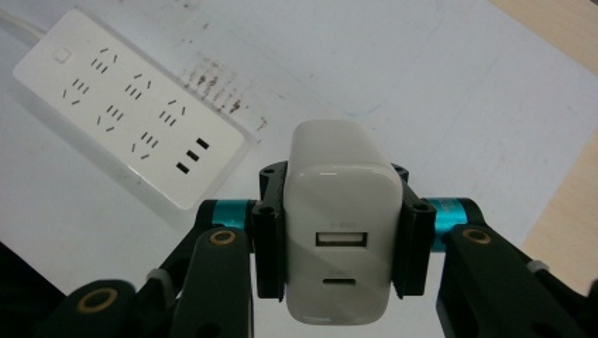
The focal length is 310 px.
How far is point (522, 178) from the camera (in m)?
0.306
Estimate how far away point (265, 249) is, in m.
0.081
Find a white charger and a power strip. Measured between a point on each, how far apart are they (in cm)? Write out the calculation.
White charger: at (343, 186), depth ≈ 7.8 cm
Power strip: at (167, 137), depth ≈ 27.7 cm
Gap in the image plane ≈ 13.5 cm
Depth gap = 27.7 − 7.8 = 19.9 cm
Straight-line distance = √(gap in the image plane² + depth gap²) = √(13.5² + 19.9²) = 24.0 cm
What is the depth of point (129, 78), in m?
0.284
